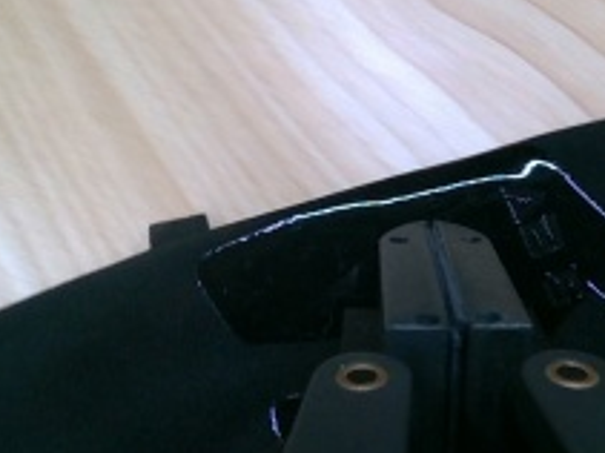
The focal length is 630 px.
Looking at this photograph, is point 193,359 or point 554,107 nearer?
point 193,359

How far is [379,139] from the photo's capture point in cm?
12.9

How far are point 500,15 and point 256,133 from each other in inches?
2.41

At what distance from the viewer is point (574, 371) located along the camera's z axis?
0.216ft

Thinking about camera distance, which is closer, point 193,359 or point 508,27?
point 193,359

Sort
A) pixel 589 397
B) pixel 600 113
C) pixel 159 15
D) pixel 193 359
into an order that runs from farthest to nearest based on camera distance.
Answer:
pixel 159 15 > pixel 600 113 > pixel 193 359 > pixel 589 397

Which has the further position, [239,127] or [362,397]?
[239,127]

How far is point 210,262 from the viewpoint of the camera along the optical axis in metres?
0.100

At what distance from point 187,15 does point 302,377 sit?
0.091 m

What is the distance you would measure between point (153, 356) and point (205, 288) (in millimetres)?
13

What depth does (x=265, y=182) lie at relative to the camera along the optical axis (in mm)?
127

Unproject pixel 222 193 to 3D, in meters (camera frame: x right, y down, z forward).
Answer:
(-0.016, -0.007, 0.128)

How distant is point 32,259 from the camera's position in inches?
4.97

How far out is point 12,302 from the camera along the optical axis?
0.118 m

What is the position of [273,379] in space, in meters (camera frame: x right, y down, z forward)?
(-0.004, 0.023, 0.093)

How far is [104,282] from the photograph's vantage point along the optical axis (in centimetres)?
10.2

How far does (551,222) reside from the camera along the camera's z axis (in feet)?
0.331

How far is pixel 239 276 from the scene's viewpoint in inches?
3.91

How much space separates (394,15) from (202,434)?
0.321ft

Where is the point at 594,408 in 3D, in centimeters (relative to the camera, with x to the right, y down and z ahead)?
(2.9, 1.8, 5.9)

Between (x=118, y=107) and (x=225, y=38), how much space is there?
2.7 cm

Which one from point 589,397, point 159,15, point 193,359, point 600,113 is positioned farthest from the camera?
point 159,15

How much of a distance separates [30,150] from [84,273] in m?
0.036
